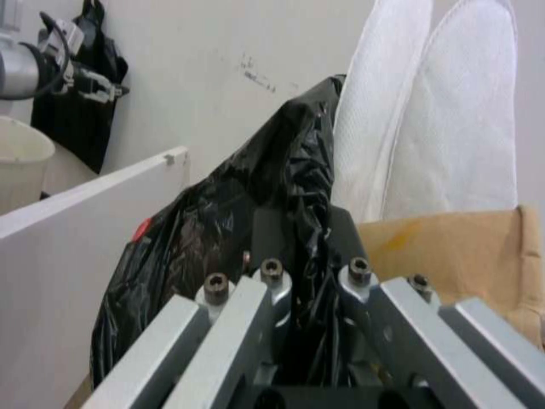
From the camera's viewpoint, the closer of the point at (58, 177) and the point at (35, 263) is the point at (35, 263).
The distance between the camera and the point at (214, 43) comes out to 87.1 cm.
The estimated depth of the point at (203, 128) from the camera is 91.5 cm.
